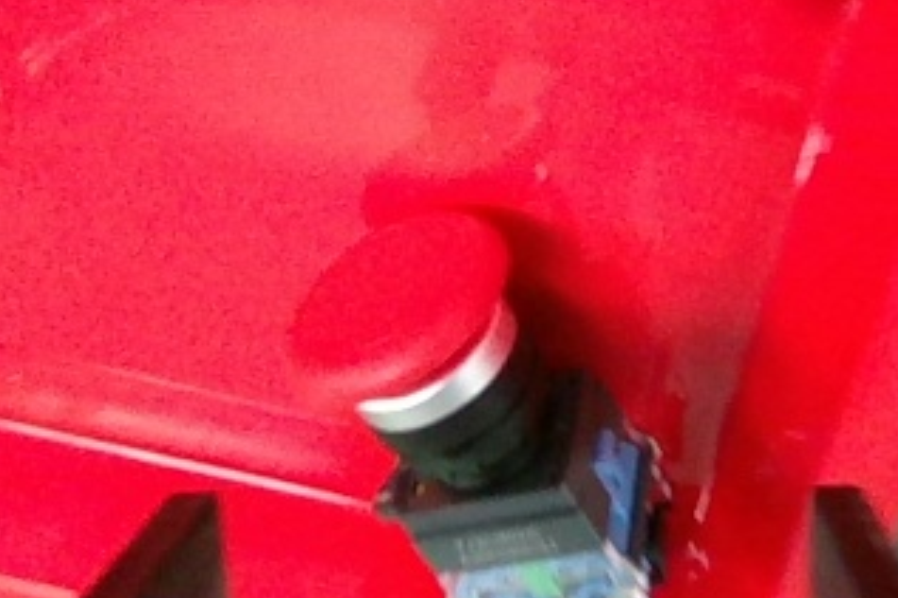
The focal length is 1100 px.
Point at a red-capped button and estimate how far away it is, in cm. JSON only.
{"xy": [395, 313], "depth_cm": 16.7}
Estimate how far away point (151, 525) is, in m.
0.139
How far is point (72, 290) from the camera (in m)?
0.205
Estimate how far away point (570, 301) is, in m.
0.188
